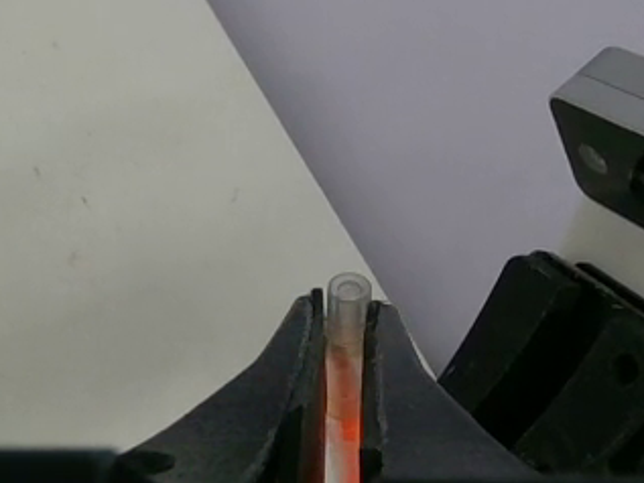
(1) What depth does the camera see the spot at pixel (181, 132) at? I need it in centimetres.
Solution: 66.7
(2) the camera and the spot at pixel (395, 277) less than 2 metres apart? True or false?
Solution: true
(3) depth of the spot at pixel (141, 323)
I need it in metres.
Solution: 0.551
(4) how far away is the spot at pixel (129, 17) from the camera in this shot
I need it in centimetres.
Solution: 68.2
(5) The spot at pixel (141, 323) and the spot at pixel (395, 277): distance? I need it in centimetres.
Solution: 33.4
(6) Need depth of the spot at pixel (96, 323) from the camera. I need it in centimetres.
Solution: 52.5
